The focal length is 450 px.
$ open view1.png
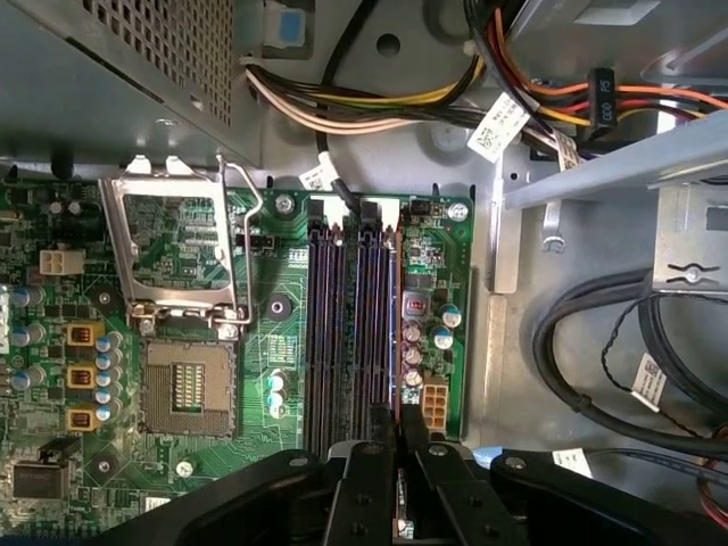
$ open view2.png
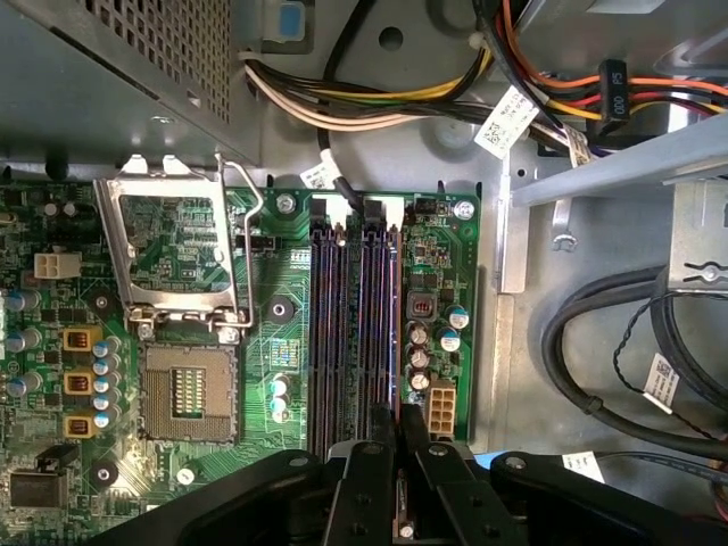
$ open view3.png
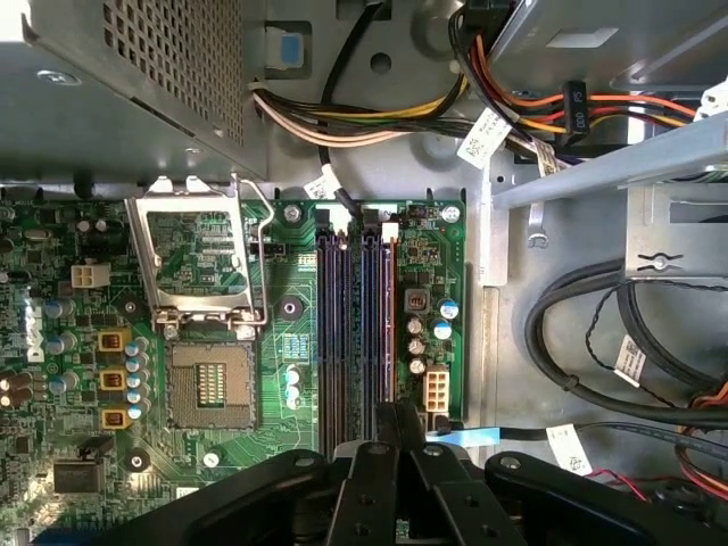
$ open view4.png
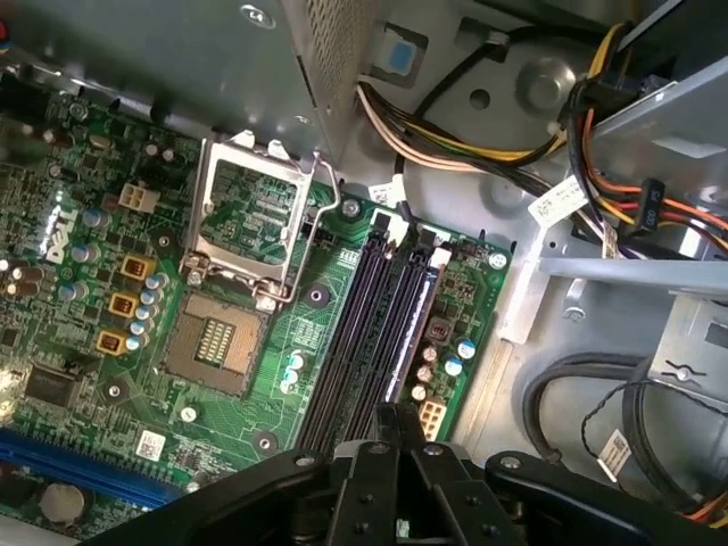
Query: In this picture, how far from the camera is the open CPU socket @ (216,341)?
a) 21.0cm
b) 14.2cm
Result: a
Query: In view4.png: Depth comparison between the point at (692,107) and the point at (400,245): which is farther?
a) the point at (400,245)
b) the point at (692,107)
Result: a
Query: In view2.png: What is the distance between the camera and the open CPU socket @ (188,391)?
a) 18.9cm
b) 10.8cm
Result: a
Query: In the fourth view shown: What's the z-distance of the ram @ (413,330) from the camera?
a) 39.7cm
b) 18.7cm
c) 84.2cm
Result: b
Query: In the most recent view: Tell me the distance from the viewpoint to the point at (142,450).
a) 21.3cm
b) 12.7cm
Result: a
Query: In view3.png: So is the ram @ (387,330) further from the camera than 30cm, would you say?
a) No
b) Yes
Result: a
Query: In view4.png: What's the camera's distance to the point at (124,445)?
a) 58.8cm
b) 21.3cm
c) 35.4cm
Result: b
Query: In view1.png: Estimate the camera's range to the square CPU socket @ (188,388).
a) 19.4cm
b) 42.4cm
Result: a
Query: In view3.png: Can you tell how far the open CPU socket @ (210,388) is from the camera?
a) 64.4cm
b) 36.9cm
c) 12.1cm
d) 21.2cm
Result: d
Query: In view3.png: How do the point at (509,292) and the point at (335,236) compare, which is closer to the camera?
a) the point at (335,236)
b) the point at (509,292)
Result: a
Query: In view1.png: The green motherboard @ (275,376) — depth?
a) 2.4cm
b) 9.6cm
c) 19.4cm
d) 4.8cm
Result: c
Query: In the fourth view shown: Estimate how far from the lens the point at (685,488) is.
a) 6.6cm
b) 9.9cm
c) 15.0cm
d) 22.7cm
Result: d
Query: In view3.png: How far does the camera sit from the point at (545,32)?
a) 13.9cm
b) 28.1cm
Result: a
